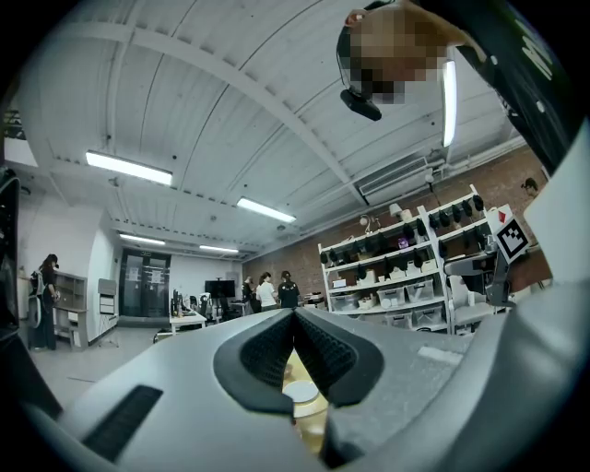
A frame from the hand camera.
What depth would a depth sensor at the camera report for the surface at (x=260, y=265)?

about 5.43 m

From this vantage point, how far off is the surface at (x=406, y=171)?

about 1.94 m

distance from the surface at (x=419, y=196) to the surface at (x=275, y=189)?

about 3.00 m

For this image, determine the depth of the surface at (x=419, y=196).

about 2.27 m

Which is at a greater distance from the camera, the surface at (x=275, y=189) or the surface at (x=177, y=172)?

the surface at (x=275, y=189)

